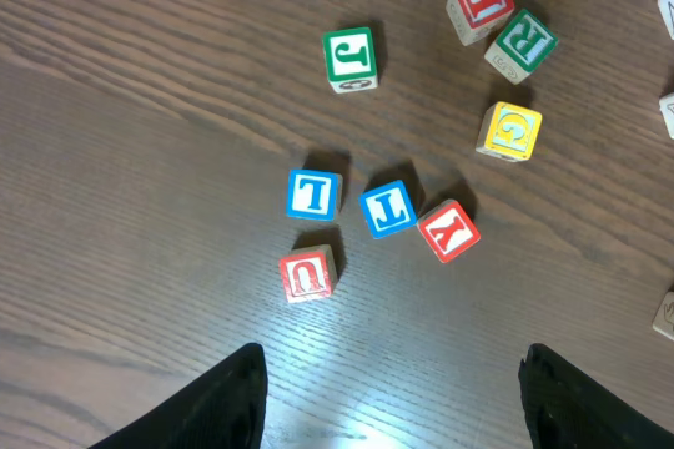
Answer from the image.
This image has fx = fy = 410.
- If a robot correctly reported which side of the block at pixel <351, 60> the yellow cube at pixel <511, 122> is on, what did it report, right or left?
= right
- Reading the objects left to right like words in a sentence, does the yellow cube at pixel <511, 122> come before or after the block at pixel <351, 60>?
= after
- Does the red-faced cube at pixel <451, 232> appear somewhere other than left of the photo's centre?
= yes
